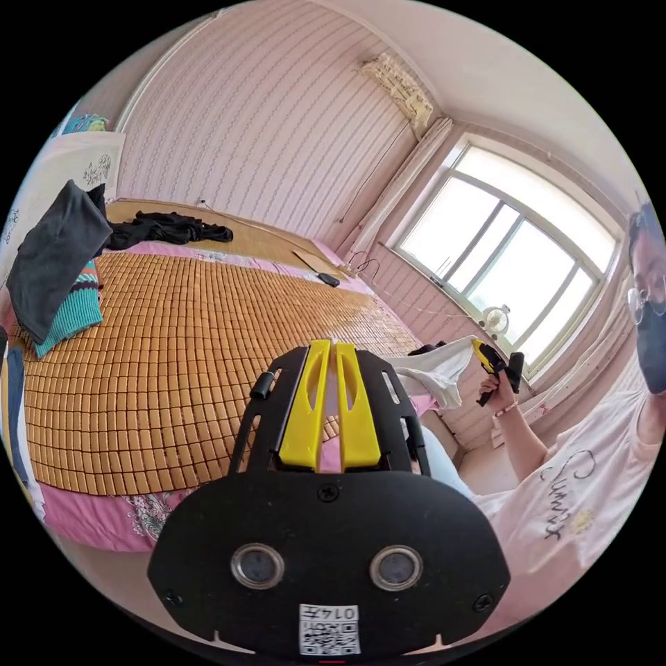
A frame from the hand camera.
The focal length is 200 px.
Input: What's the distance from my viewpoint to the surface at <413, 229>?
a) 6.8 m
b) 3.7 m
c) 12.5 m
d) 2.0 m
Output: d
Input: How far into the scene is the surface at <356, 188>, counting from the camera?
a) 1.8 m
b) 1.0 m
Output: a
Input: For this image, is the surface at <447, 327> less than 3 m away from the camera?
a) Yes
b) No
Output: a
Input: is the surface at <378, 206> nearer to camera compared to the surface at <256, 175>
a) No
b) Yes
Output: a
